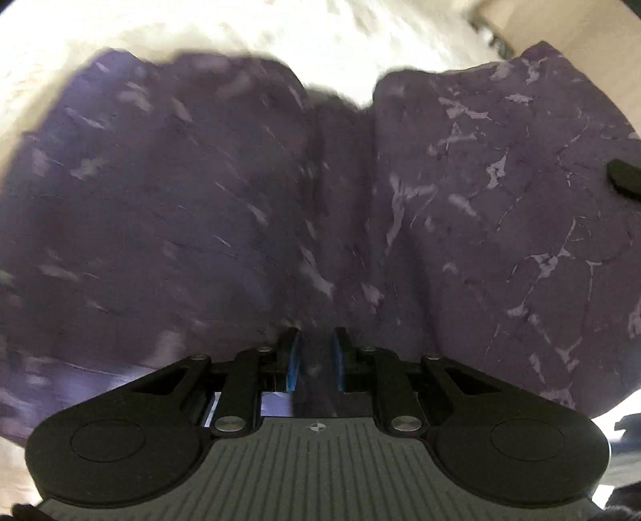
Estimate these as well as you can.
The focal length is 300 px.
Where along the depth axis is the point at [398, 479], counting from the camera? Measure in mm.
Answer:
45 millimeters
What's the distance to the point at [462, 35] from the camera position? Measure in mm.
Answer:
713 millimeters
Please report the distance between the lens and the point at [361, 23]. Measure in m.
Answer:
0.403 meters
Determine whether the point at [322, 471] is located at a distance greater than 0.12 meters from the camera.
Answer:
No
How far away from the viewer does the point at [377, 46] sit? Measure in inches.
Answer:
14.6 inches
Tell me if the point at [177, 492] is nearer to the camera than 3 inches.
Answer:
Yes
